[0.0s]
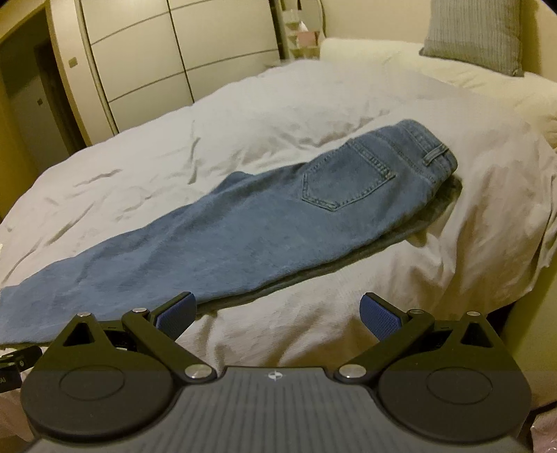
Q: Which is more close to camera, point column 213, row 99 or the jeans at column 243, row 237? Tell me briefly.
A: Should be the jeans at column 243, row 237.
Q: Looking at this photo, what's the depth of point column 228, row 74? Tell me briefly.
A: 202 cm.
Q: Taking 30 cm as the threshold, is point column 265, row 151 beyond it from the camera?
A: yes
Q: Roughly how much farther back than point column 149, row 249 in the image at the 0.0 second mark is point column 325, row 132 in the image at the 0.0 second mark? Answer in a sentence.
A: The gap is 22 cm.
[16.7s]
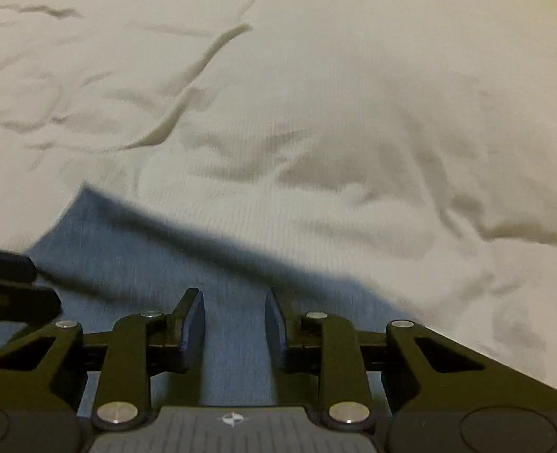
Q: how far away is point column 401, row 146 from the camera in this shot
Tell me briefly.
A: Maybe 30 cm.
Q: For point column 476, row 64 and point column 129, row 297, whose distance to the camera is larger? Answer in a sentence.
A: The farther one is point column 476, row 64.
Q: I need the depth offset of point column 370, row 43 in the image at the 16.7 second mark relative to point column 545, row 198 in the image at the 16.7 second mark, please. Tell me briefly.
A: 7 cm, approximately.
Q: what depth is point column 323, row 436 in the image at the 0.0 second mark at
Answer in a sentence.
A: Its depth is about 4 cm.
